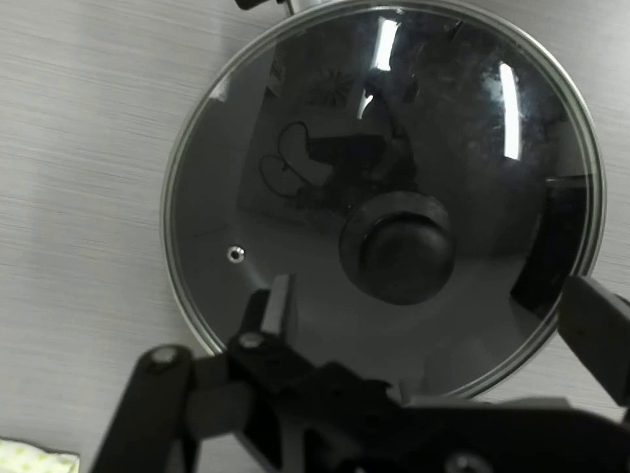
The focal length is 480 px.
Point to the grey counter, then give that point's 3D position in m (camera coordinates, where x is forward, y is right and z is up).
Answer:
(47, 210), at (0.375, -0.202, 0.020)

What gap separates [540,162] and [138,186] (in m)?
0.28

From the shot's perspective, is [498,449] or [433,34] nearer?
[498,449]

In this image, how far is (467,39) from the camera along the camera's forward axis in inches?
9.58

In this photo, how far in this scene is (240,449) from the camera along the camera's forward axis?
0.44 meters

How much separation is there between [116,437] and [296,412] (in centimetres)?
3.2

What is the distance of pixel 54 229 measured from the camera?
37.9cm

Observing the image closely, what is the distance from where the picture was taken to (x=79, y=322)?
0.40 m

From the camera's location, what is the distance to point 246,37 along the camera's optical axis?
34.4 cm

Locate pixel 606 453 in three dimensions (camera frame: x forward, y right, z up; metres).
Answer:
(0.080, 0.050, -0.037)

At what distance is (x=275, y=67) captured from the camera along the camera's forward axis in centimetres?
25.2

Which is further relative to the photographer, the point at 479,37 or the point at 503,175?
the point at 503,175

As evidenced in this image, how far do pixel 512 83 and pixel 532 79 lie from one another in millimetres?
10

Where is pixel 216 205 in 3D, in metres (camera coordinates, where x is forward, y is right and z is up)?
(0.276, -0.055, 0.018)

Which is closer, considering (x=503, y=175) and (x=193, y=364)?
(x=193, y=364)

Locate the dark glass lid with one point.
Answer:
(486, 210)

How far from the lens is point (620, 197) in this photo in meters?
0.39

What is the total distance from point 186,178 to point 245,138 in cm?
4.0

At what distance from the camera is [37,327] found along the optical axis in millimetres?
401
